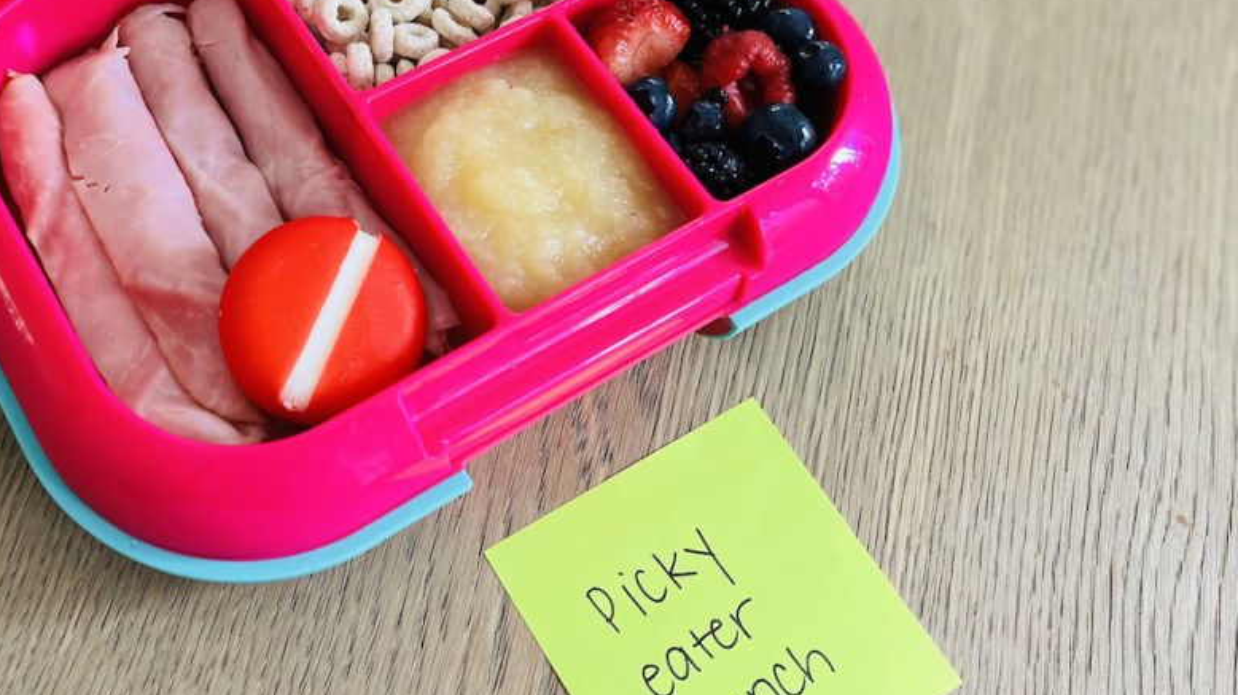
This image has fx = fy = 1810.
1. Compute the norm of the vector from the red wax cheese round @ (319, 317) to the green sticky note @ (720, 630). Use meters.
0.109
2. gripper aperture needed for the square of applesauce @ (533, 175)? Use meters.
0.058
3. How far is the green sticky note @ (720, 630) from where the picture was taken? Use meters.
0.385
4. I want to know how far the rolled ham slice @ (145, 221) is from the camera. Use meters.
0.398
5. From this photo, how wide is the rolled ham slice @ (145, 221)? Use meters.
0.022
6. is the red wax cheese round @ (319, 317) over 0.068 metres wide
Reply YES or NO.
NO
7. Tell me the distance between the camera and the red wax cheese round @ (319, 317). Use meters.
0.373
